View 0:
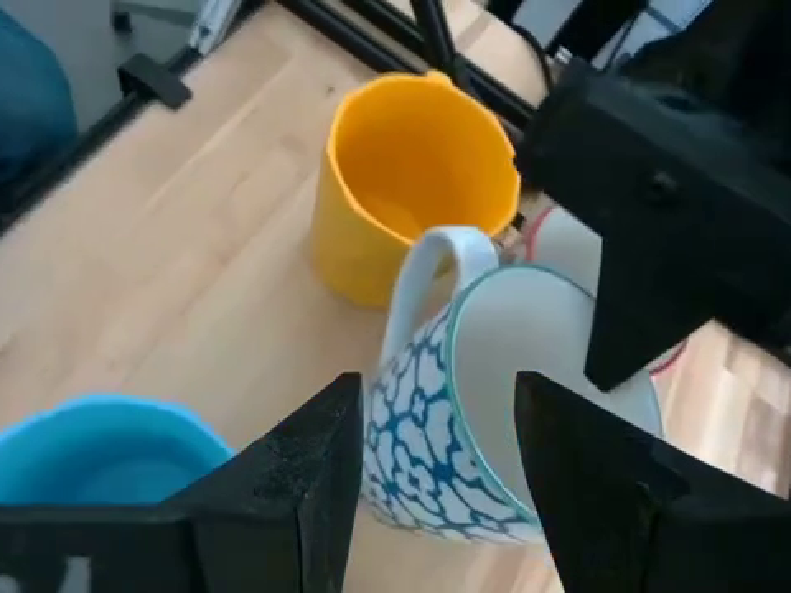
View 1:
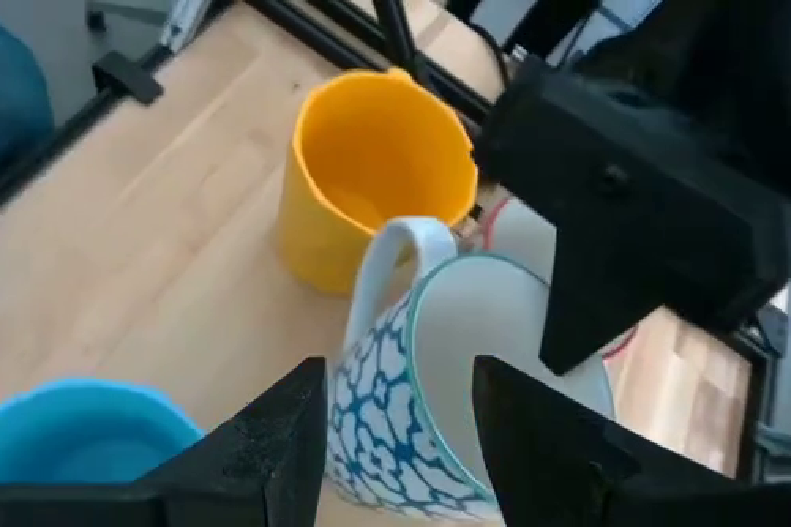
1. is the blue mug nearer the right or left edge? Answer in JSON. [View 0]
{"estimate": "left"}
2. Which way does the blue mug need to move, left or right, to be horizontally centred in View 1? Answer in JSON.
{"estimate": "right"}
